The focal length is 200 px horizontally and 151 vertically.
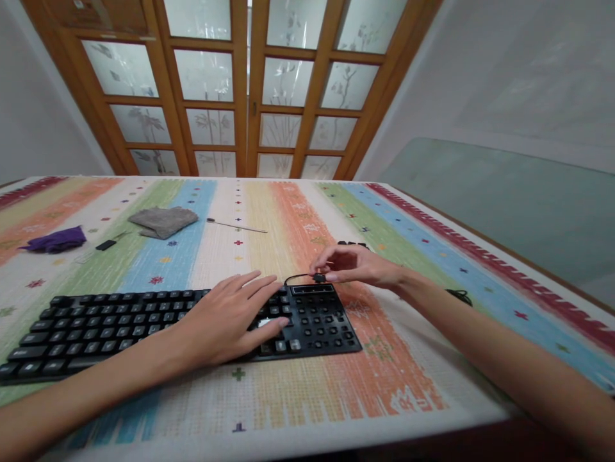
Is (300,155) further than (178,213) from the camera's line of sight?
Yes

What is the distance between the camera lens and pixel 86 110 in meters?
1.247

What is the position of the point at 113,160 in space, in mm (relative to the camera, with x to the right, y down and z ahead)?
(-1870, -923, 1576)

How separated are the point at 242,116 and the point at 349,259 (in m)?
2.011

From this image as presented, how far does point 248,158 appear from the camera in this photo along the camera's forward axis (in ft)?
6.531

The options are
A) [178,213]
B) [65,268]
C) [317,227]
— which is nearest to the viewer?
[65,268]

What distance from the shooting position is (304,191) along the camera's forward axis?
761 millimetres

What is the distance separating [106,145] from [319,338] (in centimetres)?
251.2

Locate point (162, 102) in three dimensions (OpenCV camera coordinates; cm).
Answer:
(-114.6, -137.3, 138.1)

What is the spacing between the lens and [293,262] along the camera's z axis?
0.422m

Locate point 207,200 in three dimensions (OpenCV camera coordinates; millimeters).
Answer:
(-315, -128, 581)

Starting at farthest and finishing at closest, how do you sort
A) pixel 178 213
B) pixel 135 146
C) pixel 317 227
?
1. pixel 135 146
2. pixel 317 227
3. pixel 178 213

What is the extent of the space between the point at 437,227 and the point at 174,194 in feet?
2.743

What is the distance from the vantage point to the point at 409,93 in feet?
5.572

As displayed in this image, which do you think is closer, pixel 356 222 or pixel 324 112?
pixel 356 222

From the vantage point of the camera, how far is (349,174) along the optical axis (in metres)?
2.462

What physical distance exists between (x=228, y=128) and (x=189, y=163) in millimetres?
590

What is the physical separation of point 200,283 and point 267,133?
2.080 m

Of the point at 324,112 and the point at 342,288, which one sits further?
the point at 324,112

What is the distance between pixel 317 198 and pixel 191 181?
1.599 ft

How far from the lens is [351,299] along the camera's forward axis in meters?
0.376

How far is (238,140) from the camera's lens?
5.965ft

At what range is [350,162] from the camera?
2.316m
